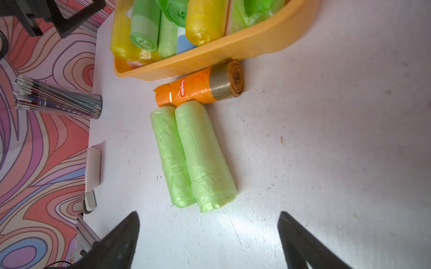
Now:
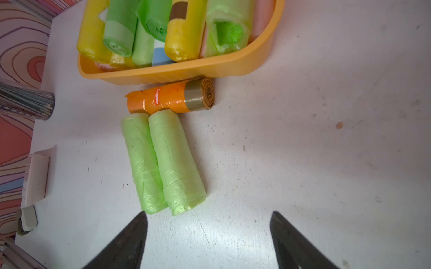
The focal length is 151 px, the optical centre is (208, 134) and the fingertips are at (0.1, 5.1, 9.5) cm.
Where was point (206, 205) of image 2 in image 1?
[238, 203]
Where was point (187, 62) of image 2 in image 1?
[210, 43]
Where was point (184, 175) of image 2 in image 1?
[211, 170]
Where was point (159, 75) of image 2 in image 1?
[183, 64]
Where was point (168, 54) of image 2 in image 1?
[190, 38]
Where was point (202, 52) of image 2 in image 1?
[227, 30]
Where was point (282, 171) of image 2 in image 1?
[336, 169]
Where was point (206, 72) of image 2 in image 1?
[234, 54]
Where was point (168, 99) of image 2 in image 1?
[193, 89]
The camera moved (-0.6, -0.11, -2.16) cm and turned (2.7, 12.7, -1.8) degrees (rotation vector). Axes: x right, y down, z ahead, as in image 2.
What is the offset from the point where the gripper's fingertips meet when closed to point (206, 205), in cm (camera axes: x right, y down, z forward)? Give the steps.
Match in image 1: (238, 203)
Lens distortion: small
With the camera's turn undone = (238, 203) rotated by (-2.7, -12.7, 1.8) degrees = (202, 211)
Parallax in y = 211 - 205 = 6 px, too small to triangulate
Depth ≈ 22.8 cm
Right of the camera ≈ -0.2 cm
Down from the camera ≈ 10.0 cm
From the fingertips = (right, down, depth) - fingertips = (-0.2, 10.0, 22.8) - (0.1, 5.1, 9.5) = (-0.3, 4.9, 13.3) cm
Between the fingers? no
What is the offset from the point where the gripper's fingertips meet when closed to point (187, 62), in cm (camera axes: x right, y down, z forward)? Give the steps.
Match in image 1: (210, 43)
Lens distortion: small, but non-square pixels can throw off triangulation
Depth ≈ 18.2 cm
Right of the camera ≈ -2.5 cm
Down from the camera ≈ -8.1 cm
From the fingertips = (right, down, depth) - fingertips = (-2.5, -8.1, 18.2) - (0.1, 5.1, 9.5) = (-2.6, -13.2, 8.7) cm
Between the fingers? no
